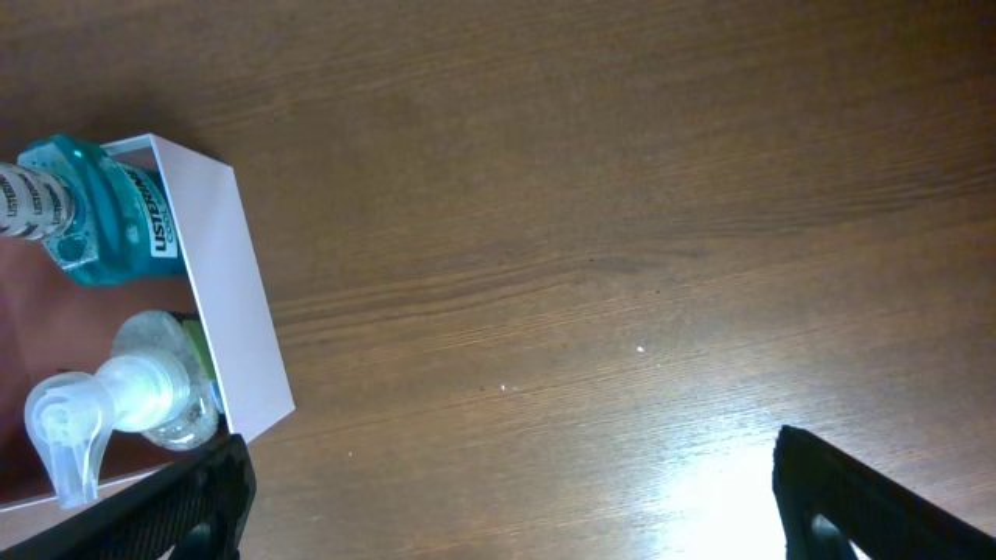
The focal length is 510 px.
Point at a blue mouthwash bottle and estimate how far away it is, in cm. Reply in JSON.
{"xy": [84, 203], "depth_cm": 24.5}
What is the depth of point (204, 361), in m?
0.291
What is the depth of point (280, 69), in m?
0.380
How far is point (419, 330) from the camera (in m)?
0.384
